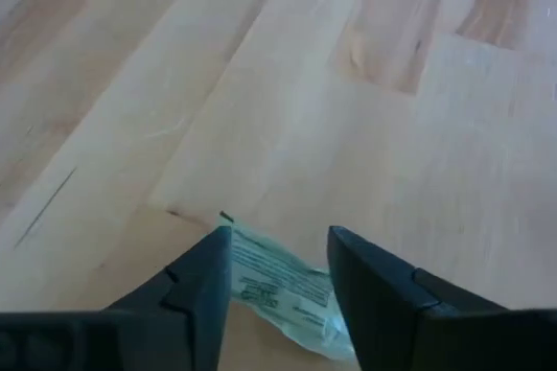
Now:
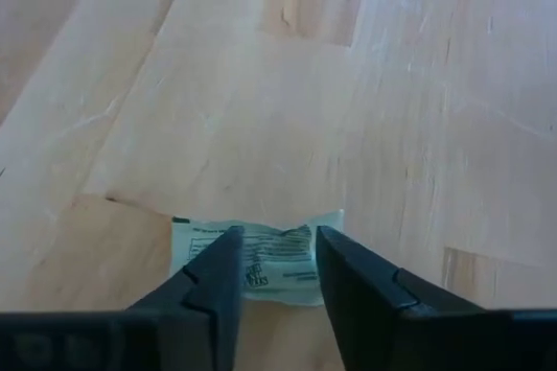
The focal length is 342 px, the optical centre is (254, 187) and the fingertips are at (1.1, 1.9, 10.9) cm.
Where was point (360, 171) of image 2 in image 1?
[413, 219]
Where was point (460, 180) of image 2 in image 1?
[513, 239]
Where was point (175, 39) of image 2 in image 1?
[247, 66]
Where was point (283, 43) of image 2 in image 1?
[350, 84]
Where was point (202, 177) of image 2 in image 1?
[260, 204]
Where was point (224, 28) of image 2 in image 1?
[294, 62]
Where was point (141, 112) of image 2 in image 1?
[208, 133]
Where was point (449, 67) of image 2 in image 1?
[510, 126]
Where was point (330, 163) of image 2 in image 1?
[385, 207]
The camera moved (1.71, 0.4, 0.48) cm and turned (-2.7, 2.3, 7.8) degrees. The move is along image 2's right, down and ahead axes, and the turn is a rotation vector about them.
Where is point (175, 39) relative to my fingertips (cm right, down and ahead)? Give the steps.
Match in image 1: (247, 66)
Lens distortion: small
Corrected for the turn = (247, 66) rotated by (2.7, -2.3, -7.8) degrees = (215, 50)
Disparity in x = 215 - 175 = 40 px
Pixels from centre = 215 - 254 = -39 px
Depth = (focal length * move right - pixels from centre * move ahead) / disparity = (342 * 1.71 - (-39) * 0.48) / 40 = (584.82 - (-18.72)) / 40 = 603.54 / 40 = 15.1 cm
Right of the camera = (x - centre x) * depth / focal length = (175 - 254) * 15.1 / 342 = -3.5 cm
Down from the camera = (y - centre y) * depth / focal length = (39 - 187) * 15.1 / 342 = -6.5 cm
Offset = (right, down, depth) - fingertips = (-3.5, -6.5, 15.1) - (1.1, 1.9, 10.9) = (-4.6, -8.4, 4.2) cm
Between the fingers? no
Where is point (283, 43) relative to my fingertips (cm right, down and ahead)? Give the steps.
Match in image 1: (350, 84)
Lens distortion: small
Corrected for the turn = (350, 84) rotated by (2.7, -2.3, -7.8) degrees = (321, 56)
Disparity in x = 321 - 283 = 38 px
Pixels from centre = 321 - 254 = 67 px
Depth = (focal length * move right - pixels from centre * move ahead) / disparity = (342 * 1.71 - 67 * 0.48) / 38 = (584.82 - 32.16) / 38 = 552.66 / 38 = 14.5 cm
Right of the camera = (x - centre x) * depth / focal length = (283 - 254) * 14.5 / 342 = 1.2 cm
Down from the camera = (y - centre y) * depth / focal length = (43 - 187) * 14.5 / 342 = -6.1 cm
Offset = (right, down, depth) - fingertips = (1.2, -6.1, 14.5) - (1.1, 1.9, 10.9) = (0.1, -8.0, 3.6) cm
Between the fingers? no
